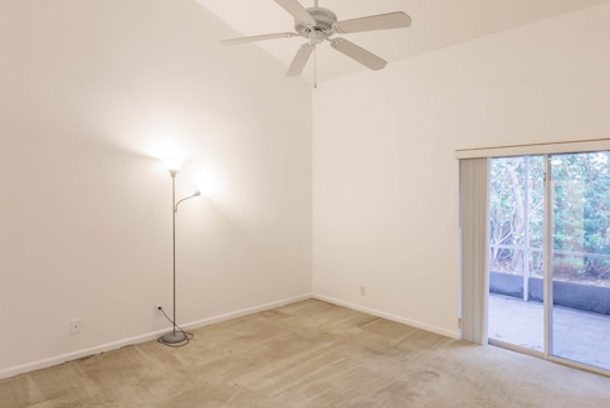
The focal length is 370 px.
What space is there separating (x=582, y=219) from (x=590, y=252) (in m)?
0.29

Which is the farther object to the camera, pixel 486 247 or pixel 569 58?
pixel 486 247

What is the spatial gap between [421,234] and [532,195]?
1.19 metres

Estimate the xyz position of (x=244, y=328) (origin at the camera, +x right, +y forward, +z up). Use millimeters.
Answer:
(-692, 4382, -1432)

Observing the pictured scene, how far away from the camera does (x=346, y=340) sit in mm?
4007

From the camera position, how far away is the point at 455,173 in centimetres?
399

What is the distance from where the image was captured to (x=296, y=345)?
3.88 m

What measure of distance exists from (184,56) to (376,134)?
245 centimetres

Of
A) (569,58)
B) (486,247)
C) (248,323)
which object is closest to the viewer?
(569,58)

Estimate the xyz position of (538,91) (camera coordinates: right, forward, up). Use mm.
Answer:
(2180, 3400, 1048)

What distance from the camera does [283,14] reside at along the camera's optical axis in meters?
4.02

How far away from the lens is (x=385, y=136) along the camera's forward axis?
4617mm

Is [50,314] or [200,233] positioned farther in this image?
[200,233]

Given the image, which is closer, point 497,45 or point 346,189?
point 497,45

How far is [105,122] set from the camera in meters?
3.68

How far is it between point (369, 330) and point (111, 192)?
3.12 meters

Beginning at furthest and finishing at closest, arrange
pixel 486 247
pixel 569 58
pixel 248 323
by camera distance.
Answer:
1. pixel 248 323
2. pixel 486 247
3. pixel 569 58

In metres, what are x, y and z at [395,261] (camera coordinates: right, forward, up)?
(1.11, 4.56, -0.70)

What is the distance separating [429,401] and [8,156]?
390 centimetres

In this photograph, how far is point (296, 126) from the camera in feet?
17.6

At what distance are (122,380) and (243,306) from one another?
181cm

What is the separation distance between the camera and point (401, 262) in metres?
4.49

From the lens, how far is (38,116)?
330 cm
